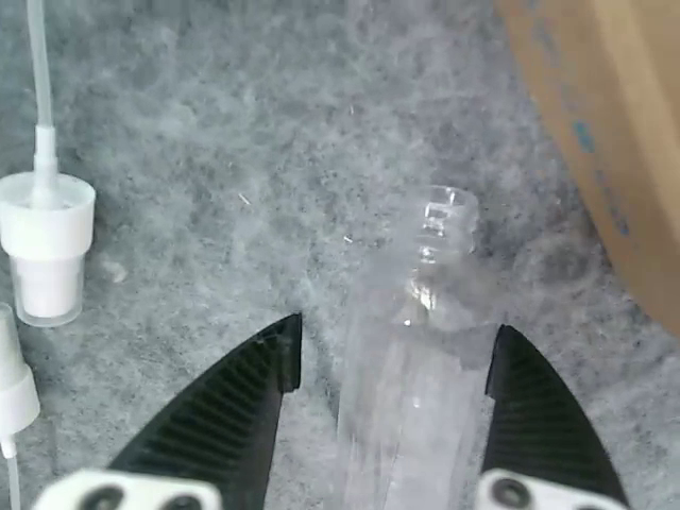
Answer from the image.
Need depth of point (66, 45) from the camera. Report lengths in centimetres.

12.5

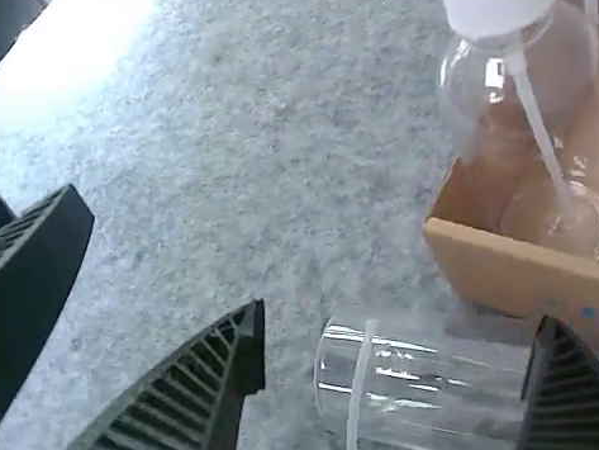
Need depth of point (309, 416) from the camera. Report lengths in centimetres.

22.5

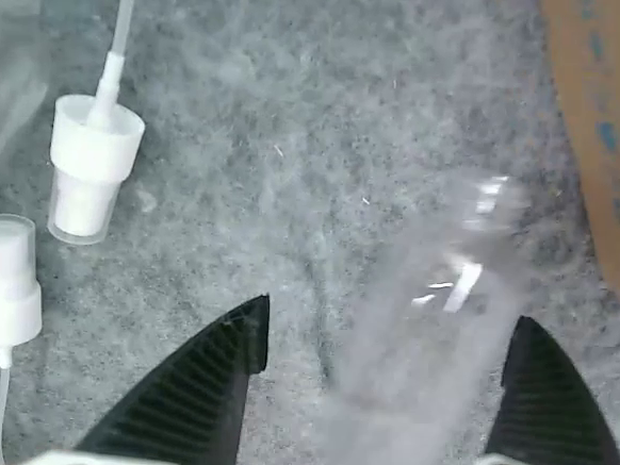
Need depth of point (559, 459) from the camera. Report lengths in centimetres.

7.9

